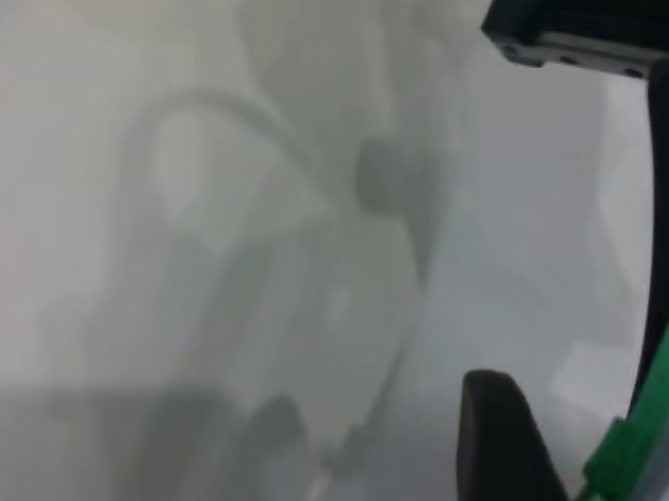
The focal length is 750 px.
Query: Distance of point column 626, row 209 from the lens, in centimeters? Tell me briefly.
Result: From where the picture was taken, point column 626, row 209 is about 21.0 centimeters away.
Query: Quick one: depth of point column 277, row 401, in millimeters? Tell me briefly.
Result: Point column 277, row 401 lies at roughly 153 millimeters from the camera.
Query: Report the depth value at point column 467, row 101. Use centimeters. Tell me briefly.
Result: Point column 467, row 101 lies at roughly 19.5 centimeters from the camera.
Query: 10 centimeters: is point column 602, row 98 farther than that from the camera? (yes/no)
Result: Yes
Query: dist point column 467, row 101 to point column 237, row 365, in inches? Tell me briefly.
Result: Point column 467, row 101 and point column 237, row 365 are 3.7 inches apart.
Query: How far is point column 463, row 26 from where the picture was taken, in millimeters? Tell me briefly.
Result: Measured from the camera, point column 463, row 26 is 202 millimeters away.
